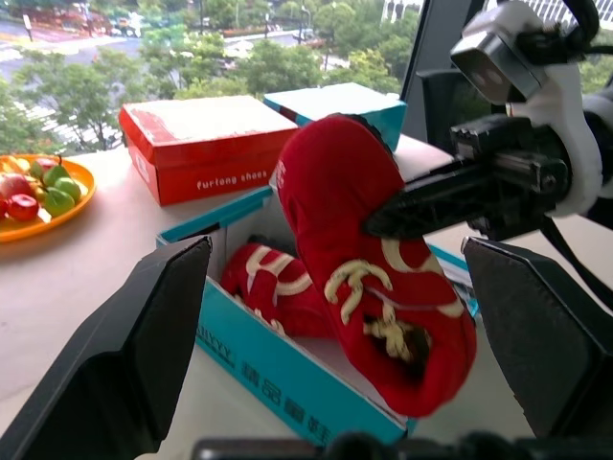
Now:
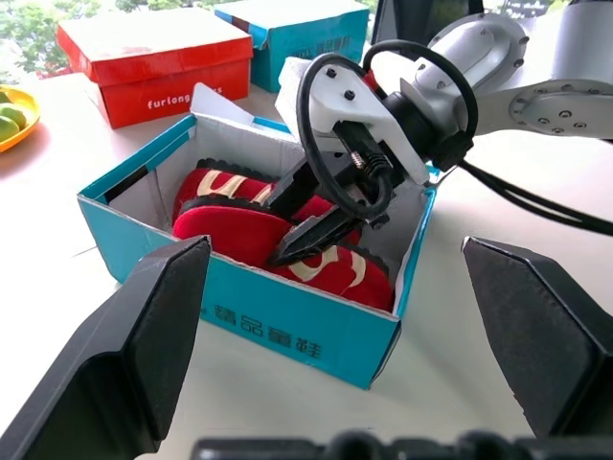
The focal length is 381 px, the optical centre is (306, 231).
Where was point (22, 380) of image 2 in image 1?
hidden
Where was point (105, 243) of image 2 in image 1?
hidden
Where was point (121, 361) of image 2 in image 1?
on the gripper
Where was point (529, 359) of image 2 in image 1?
on the gripper
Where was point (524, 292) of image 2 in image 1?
on the gripper
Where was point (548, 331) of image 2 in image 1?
on the gripper
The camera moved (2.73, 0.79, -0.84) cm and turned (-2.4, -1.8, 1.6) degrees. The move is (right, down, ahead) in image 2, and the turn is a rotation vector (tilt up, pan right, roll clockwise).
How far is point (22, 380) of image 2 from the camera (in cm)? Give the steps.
In image 1: hidden, so can't triangulate
Estimated depth ≈ 24.8 cm
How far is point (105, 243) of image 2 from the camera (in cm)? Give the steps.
In image 1: hidden, so can't triangulate
Estimated depth ≈ 26.0 cm
